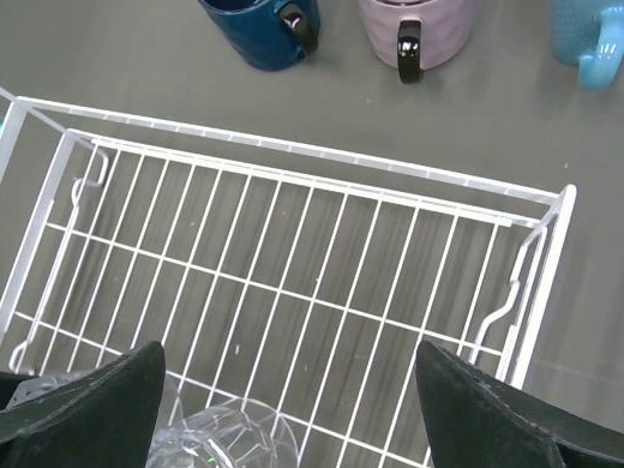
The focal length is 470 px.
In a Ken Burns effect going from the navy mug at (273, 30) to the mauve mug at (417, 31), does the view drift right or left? right
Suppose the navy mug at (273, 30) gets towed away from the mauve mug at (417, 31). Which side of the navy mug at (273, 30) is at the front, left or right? left
